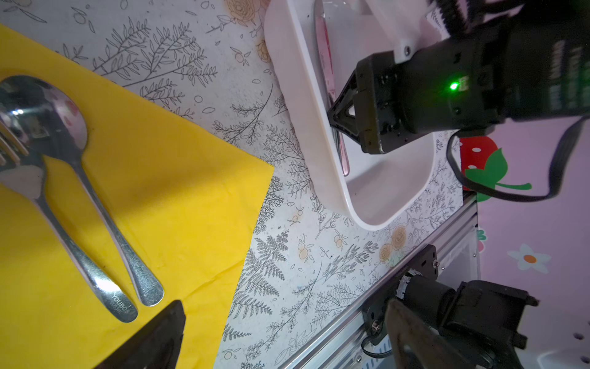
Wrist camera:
Query: If something struck the spoon at <64, 153> on its right as seen in the photo, would the spoon at <64, 153> move toward the middle or the edge of the frame?
Result: the edge
Query: Of two statements, 'the yellow napkin at <178, 178> is left of the centre' and 'the yellow napkin at <178, 178> is right of the centre', which is true, the first or the second?
Result: the first
Query: To grab the yellow napkin at <178, 178>, should the gripper move toward the left or right side of the image?
Result: left
